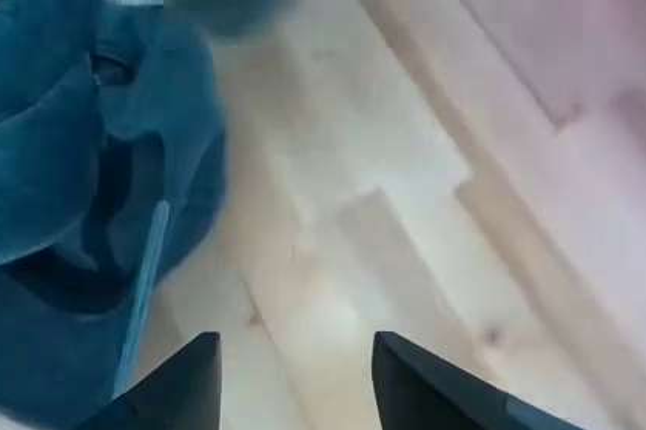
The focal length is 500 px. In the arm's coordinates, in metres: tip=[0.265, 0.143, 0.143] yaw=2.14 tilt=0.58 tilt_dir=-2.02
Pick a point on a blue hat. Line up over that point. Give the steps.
Blue hat: pixel (40, 105)
Spot straight below the gripper: (383, 350)
Error right in the image ≈ -0.180 m
Error up in the image ≈ 0.136 m
Image right, in the arm's axes = (cos(yaw), sin(yaw)) = (cos(2.14), sin(2.14)) = (-0.539, 0.842)
Image up, in the arm's axes = (-sin(yaw), cos(yaw)) = (-0.842, -0.539)
Move = error right × image right + error up × image up = -0.180 × (-0.539, 0.842) + 0.136 × (-0.842, -0.539) = (-0.017, -0.225) m
Goal = tip + move = (0.265, 0.143) + (-0.017, -0.225) = (0.248, -0.082) m
Distance to move = √((-0.017)² + (-0.225)²) = 0.226 m
Lined up already (within 0.02 m)? 0.226 ≥ 0.02, so no
